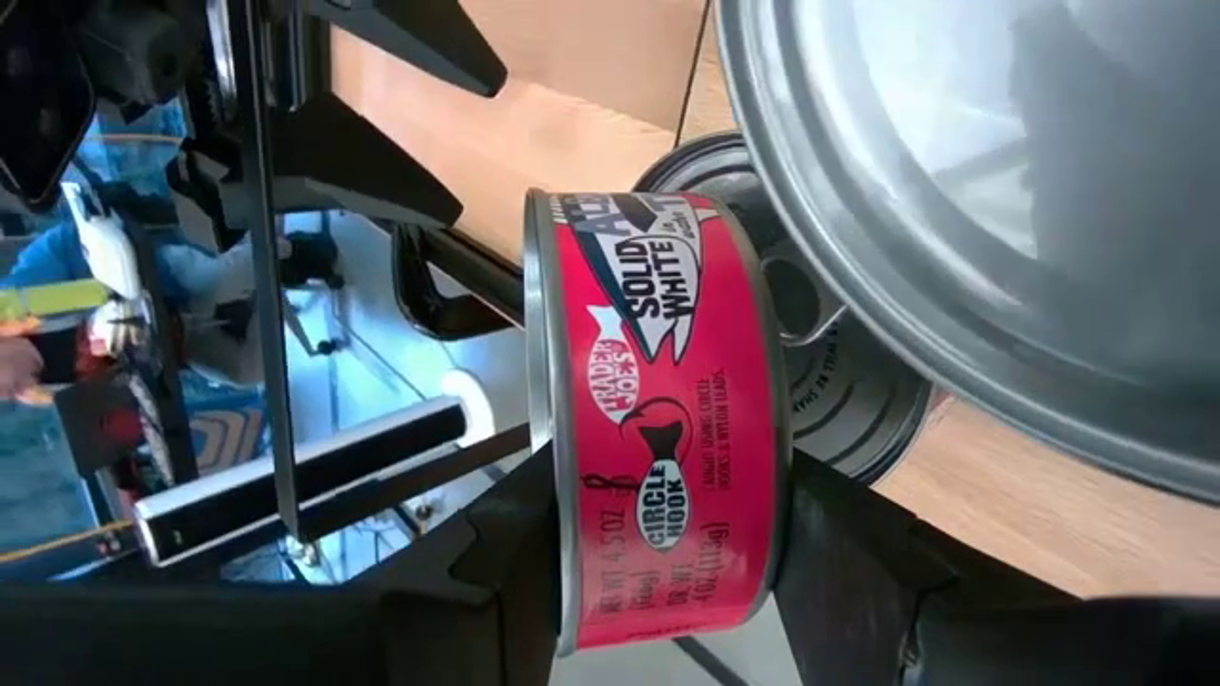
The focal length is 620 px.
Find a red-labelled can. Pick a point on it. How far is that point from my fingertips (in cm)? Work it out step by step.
Where the fingertips would meet: pixel (672, 456), depth ~ 11.0 cm
Red-labelled can: pixel (658, 389), depth ~ 8.7 cm
Forward = object depth - fingertip depth = 8.7 - 11.0 = -2.3 cm
Right of the fingertips ~ -0.4 cm
Down from the fingertips ~ -1.3 cm
Distance = sqrt(forward**2 + right**2 + down**2) = sqrt((-2.3)**2 + (-0.4)**2 + (-1.3)**2) = 2.7 cm
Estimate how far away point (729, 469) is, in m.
0.089
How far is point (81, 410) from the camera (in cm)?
174.5
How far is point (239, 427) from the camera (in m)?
3.069
